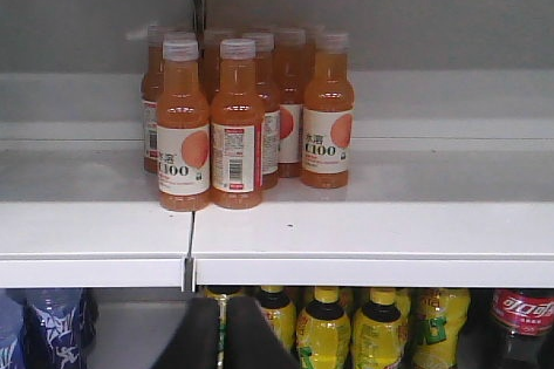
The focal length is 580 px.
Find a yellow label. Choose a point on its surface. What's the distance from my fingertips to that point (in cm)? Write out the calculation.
Where the fingertips would meet: pixel (222, 339), depth ≈ 12.0 cm
Yellow label: pixel (321, 339), depth ≈ 71.8 cm
Ahead = object depth − fingertip depth = 71.8 − 12.0 = 59.8 cm
Right of the fingertips ≈ 12.2 cm
Down from the fingertips ≈ 14.8 cm
Distance = √(ahead² + right² + down²) = √(59.8² + 12.2² + 14.8²) = 62.8 cm
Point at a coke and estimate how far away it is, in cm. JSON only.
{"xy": [521, 315], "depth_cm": 78.3}
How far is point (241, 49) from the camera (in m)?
0.648
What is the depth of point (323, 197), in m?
0.739
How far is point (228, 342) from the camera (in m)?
0.099
